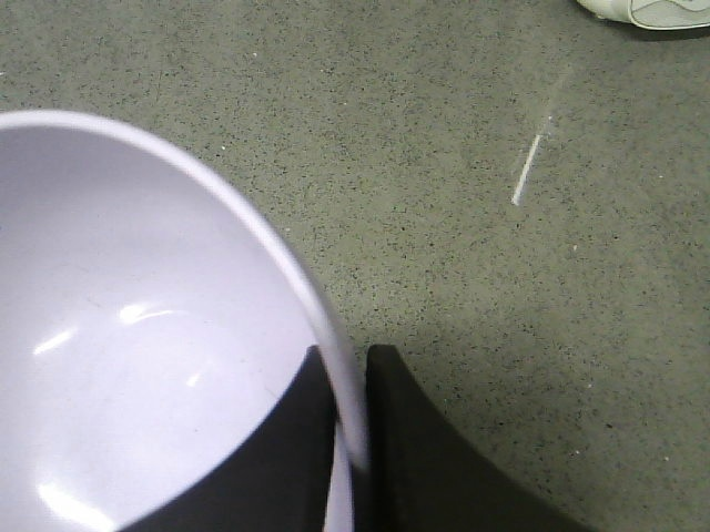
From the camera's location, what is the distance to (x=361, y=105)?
0.513 metres

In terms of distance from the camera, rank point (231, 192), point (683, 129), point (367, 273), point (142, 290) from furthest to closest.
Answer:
1. point (683, 129)
2. point (367, 273)
3. point (142, 290)
4. point (231, 192)

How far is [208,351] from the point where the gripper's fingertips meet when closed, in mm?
56

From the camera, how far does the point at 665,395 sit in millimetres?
384

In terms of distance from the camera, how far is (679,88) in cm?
52.1

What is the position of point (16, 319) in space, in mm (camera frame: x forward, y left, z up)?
(157, 97, -20)

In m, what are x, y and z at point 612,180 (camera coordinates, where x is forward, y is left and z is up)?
(0.472, -0.220, 0.059)

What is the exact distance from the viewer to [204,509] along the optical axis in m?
0.061

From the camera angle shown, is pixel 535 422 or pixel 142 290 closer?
pixel 142 290

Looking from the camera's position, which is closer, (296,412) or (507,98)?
(296,412)

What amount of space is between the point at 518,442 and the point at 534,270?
13.2 centimetres

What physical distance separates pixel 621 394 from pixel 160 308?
0.340 meters

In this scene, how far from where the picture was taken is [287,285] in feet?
0.448

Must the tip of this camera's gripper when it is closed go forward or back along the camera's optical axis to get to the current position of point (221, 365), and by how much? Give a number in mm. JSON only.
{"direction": "forward", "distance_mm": 35}

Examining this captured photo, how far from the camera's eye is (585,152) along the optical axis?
0.487 meters

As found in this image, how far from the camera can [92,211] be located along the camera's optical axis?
14.8 centimetres

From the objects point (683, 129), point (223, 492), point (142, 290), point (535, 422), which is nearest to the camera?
point (223, 492)

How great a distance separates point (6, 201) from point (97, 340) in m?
0.047

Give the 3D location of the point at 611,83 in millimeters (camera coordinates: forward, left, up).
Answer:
(526, -243, 157)

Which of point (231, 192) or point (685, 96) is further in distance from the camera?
point (685, 96)

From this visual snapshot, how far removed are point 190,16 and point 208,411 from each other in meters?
0.527

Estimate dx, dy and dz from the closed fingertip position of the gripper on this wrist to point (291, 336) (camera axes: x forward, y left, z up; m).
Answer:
(0.022, 0.017, 0.007)

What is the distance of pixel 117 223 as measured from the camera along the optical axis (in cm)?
15.1

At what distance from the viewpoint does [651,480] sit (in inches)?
14.12

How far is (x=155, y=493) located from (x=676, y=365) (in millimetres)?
373

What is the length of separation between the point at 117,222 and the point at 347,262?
0.949ft

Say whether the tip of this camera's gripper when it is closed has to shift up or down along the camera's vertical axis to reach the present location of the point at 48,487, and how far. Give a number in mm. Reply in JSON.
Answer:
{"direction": "down", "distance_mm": 36}
